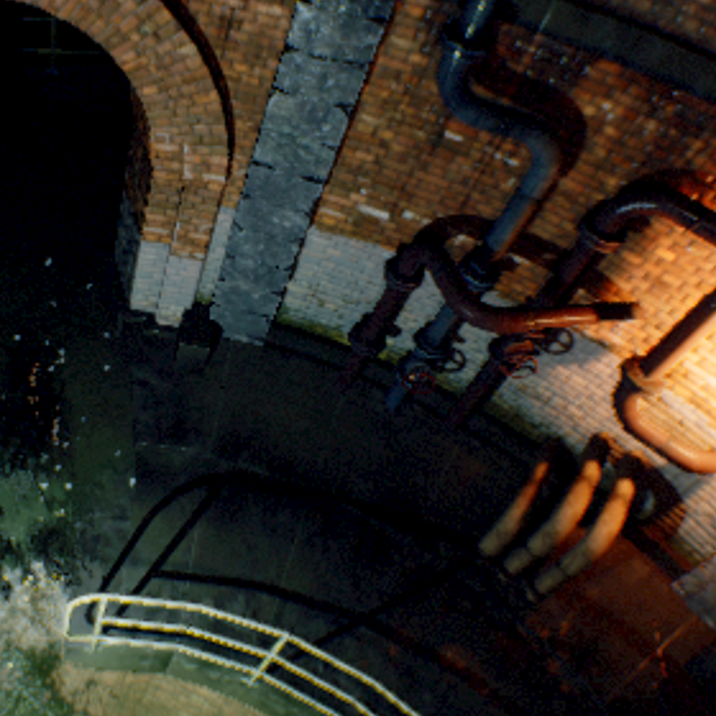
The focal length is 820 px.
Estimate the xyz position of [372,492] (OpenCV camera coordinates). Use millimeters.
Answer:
(72, 1378, 8769)

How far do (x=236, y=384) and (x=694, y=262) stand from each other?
14.7ft

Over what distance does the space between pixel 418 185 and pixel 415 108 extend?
77 centimetres

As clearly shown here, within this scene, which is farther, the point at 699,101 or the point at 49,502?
the point at 49,502

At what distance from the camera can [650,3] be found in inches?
233

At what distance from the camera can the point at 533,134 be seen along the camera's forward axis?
20.9 feet

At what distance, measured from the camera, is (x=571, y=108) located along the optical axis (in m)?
6.58

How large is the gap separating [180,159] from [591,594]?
19.4ft

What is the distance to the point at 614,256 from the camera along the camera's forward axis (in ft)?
24.2

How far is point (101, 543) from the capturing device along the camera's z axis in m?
7.58

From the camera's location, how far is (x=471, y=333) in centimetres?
850

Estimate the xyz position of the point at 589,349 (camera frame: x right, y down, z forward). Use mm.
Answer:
(2052, -110, 8087)

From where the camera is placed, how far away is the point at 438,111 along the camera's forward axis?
6788 mm

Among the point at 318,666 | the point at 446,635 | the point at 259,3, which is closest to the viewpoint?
the point at 259,3

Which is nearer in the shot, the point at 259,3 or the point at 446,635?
the point at 259,3

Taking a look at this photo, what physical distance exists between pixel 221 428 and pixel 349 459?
1401mm

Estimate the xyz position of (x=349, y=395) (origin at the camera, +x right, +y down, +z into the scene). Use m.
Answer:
(-0.17, 0.39, 9.11)

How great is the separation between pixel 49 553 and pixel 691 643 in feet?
20.5

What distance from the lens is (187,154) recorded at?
698 cm

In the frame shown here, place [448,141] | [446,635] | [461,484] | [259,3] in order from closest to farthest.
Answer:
[259,3] < [448,141] < [446,635] < [461,484]

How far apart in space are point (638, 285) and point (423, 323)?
2058 millimetres

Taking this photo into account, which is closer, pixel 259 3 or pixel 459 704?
pixel 259 3

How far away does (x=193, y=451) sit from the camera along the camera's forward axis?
27.3 feet
